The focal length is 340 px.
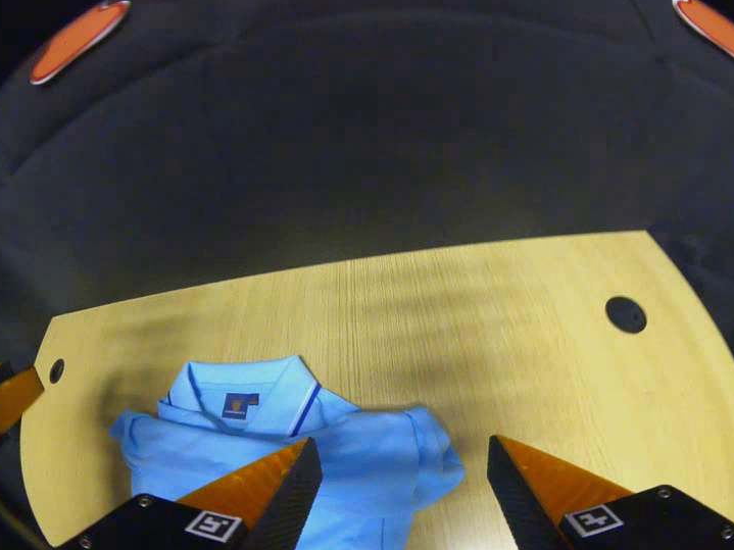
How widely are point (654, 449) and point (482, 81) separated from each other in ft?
1.246

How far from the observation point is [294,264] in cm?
41.0

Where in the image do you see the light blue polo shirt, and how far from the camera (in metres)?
(343, 482), 0.206 metres

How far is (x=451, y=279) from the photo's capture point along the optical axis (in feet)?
1.195

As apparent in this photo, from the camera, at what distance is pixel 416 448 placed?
0.725 ft

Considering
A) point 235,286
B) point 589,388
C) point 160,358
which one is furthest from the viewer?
point 235,286

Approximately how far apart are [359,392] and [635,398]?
0.879 feet

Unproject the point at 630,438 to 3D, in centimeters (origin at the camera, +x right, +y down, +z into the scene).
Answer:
(22.9, 15.7, 18.2)

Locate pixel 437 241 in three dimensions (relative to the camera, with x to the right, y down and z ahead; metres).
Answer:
(0.084, -0.047, 0.387)

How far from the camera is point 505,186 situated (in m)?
0.297

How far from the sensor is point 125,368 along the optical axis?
1.124 feet

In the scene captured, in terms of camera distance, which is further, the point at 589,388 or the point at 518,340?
the point at 518,340

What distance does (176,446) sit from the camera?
245mm

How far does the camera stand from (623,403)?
0.209 meters

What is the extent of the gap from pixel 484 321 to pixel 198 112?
33.9 centimetres

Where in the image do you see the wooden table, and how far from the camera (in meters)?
(517, 339), 0.290 meters

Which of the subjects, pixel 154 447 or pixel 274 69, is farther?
pixel 154 447

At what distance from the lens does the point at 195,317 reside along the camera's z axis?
38.7 cm

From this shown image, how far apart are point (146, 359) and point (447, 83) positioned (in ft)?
1.546
